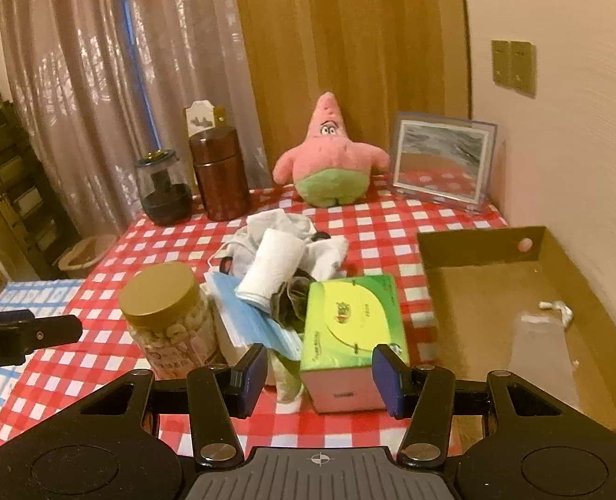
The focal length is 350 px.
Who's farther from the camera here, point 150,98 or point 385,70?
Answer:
Looks like point 150,98.
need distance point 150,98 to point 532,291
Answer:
Around 180.8 cm, point to point.
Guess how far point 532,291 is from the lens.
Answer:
The depth is 41.7 cm.
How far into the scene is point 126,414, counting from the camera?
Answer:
Somewhere near 6.8 cm.
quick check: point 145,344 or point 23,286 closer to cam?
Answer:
Should be point 145,344.
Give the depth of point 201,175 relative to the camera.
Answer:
71.8 cm or so.
